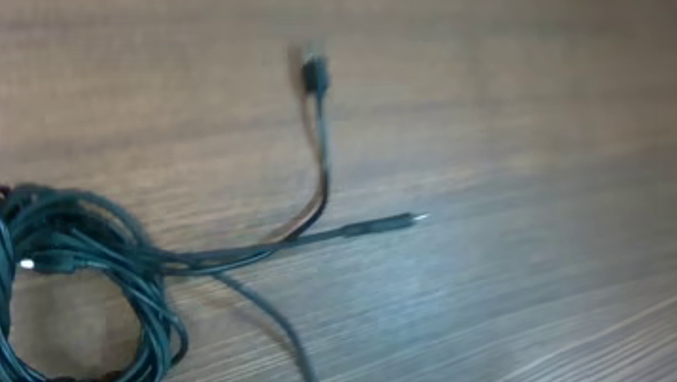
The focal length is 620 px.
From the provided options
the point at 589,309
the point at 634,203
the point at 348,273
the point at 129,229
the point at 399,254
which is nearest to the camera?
the point at 129,229

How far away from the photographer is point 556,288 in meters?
0.413

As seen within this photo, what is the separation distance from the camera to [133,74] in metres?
0.289

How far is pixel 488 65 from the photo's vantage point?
0.427 metres

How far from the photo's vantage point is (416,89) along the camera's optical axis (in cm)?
38.5

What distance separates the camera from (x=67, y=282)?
0.830 ft

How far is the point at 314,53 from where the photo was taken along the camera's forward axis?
1.148 ft

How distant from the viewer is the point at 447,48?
409 mm

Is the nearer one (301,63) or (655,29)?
(301,63)

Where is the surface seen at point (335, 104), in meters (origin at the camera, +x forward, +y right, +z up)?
(0.349, -0.002, 0.049)

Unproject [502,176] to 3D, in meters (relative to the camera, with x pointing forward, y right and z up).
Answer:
(0.409, 0.108, 0.009)

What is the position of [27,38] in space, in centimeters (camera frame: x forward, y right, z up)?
(26.7, -13.8, 6.7)

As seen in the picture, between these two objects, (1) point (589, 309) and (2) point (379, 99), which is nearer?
(2) point (379, 99)

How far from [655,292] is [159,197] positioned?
1.254 feet

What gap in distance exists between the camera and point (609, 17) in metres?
0.523

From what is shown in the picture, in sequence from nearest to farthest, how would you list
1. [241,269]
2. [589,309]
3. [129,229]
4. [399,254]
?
[129,229] → [241,269] → [399,254] → [589,309]

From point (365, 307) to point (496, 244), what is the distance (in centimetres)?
10.9

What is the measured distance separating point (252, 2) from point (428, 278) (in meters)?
0.184

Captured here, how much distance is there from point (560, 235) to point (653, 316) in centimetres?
11.0

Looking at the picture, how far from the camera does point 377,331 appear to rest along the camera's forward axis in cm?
33.0

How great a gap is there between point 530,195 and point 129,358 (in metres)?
0.280

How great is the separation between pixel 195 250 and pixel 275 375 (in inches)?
2.80

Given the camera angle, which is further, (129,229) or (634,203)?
(634,203)
